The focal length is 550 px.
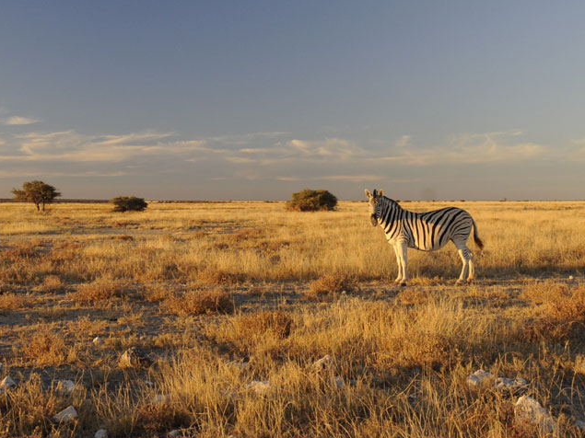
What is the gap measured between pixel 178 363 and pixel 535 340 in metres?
4.01

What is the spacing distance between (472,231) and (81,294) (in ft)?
30.6

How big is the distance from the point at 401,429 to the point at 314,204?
5756 cm

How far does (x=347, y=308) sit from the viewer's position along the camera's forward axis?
8.38 m

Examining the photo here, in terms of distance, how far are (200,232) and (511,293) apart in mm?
19755

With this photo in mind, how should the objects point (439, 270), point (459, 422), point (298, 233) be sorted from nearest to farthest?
point (459, 422), point (439, 270), point (298, 233)

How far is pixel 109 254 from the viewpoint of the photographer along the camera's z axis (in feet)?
52.2

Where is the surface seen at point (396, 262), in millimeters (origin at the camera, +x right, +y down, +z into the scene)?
(2427, 1036, 13161)

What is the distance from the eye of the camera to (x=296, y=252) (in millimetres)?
15659

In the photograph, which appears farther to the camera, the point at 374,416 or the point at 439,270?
the point at 439,270

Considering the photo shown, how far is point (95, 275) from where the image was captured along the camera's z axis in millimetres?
12592

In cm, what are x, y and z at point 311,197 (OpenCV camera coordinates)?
(206, -242, 6216)

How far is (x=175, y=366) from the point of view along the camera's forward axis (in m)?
5.16

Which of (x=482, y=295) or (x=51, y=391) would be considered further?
(x=482, y=295)

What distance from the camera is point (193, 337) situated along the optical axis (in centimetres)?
703

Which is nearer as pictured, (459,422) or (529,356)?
(459,422)

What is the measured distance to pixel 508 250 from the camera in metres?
14.9

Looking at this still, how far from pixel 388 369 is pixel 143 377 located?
2.43 m

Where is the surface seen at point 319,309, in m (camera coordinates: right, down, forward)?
(0.41, 1.47, 8.92)

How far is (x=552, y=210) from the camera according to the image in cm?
5544

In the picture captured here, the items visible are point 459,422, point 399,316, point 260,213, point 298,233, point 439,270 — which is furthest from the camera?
point 260,213

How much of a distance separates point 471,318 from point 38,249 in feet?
51.2

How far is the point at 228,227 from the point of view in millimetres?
32973
